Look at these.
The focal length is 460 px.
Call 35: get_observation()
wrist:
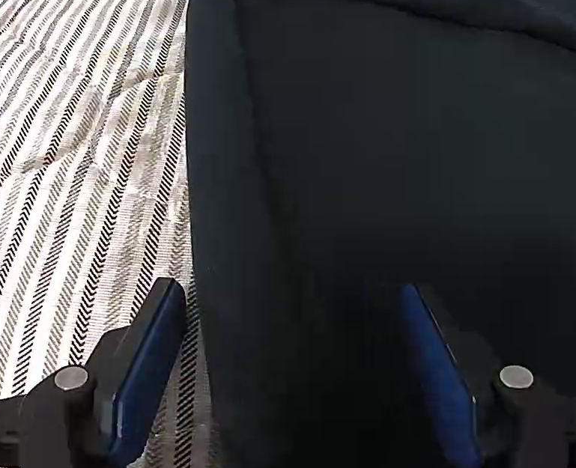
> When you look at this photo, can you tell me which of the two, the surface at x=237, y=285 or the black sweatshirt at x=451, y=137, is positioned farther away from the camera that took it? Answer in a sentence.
It would be the black sweatshirt at x=451, y=137.
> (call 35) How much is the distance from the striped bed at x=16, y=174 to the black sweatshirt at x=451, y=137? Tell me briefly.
164 millimeters
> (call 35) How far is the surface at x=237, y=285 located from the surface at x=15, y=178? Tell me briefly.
About 94 millimeters, straight-line.
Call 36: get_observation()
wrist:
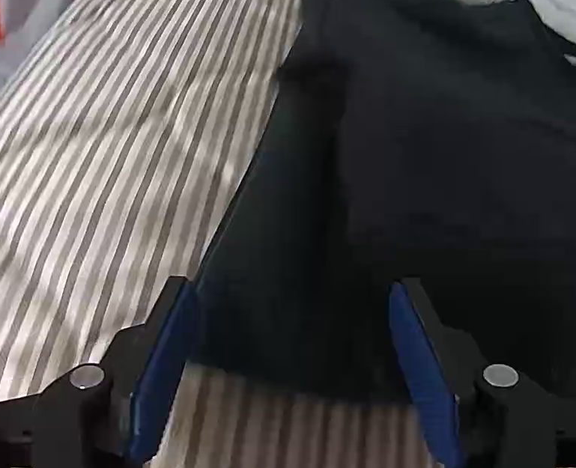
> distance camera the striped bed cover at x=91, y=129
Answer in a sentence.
It's 215 millimeters away.
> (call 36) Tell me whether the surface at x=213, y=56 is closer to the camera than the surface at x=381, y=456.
no
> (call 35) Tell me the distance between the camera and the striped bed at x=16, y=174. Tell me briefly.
Roughly 146 millimeters from the viewpoint.
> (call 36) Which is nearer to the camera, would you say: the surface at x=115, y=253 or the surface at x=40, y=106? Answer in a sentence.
That's the surface at x=115, y=253.
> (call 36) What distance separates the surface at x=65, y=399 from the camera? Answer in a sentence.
It's 71 millimeters away.
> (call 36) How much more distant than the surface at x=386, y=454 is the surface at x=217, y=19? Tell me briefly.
Close to 124 millimeters.
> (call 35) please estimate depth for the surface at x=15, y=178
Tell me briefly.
Roughly 145 millimeters from the viewpoint.
